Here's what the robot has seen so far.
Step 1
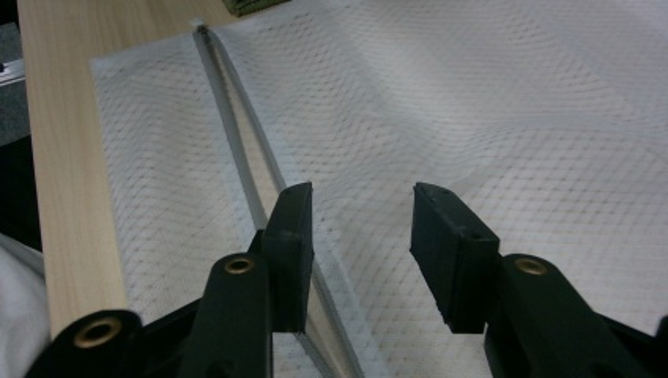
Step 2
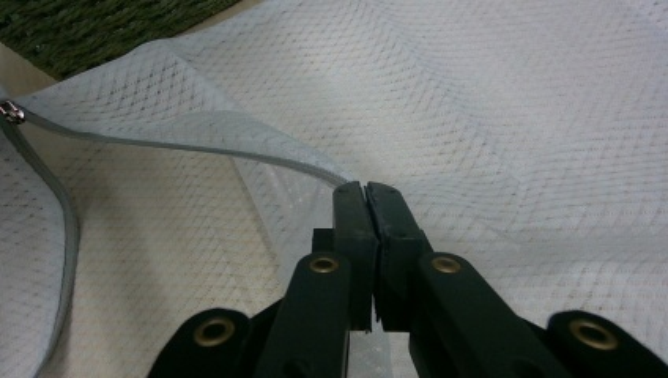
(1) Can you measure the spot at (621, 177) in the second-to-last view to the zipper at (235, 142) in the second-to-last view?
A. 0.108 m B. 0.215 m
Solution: B. 0.215 m
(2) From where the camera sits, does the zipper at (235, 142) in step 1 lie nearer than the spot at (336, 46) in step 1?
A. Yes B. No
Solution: A. Yes
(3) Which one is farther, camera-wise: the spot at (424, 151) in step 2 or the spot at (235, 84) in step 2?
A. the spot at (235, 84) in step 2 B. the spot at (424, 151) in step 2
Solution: A. the spot at (235, 84) in step 2
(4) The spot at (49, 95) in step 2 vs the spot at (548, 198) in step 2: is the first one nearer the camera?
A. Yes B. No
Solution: B. No
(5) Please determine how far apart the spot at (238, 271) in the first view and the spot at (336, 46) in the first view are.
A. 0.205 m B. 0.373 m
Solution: A. 0.205 m
